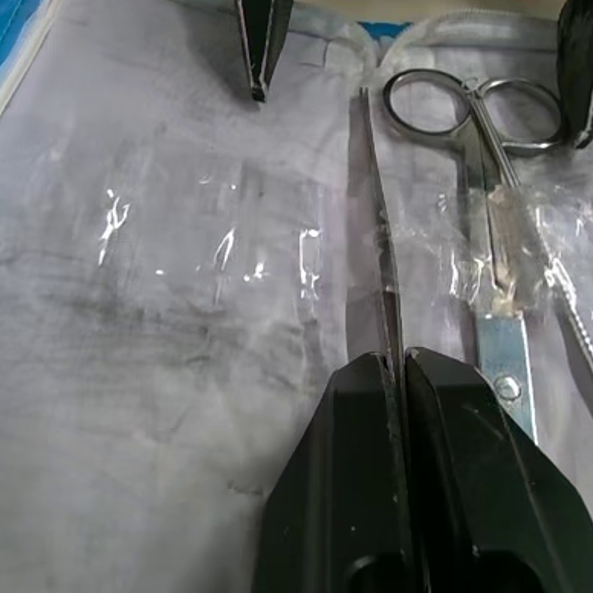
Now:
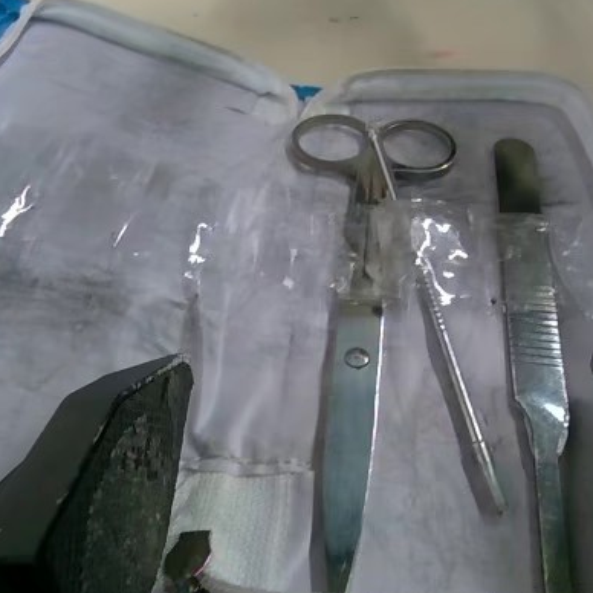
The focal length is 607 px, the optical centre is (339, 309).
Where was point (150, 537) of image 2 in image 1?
on the gripper
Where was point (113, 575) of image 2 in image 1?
on the gripper
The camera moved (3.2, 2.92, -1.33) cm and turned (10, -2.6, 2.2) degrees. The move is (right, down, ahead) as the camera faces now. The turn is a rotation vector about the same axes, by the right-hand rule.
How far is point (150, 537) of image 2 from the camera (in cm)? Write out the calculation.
Same point in image 1: it moves with the camera, so can't triangulate
Depth by eye: about 7.7 cm
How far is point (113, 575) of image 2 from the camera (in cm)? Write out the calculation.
Same point in image 1: it moves with the camera, so can't triangulate
Depth by eye: about 6.8 cm
